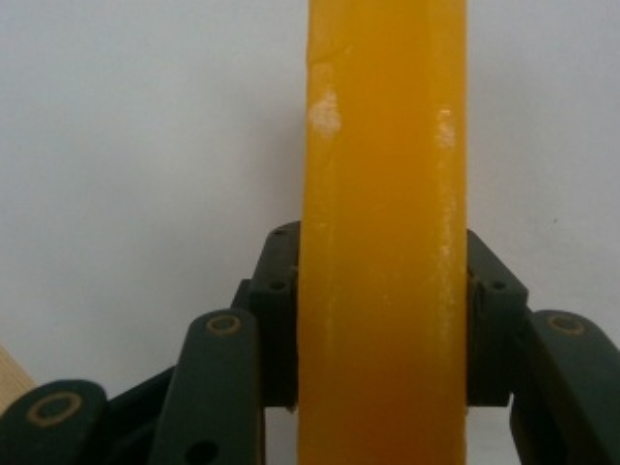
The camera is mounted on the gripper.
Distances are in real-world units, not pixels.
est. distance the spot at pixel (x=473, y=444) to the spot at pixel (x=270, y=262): 3.2 in
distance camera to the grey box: not found
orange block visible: true
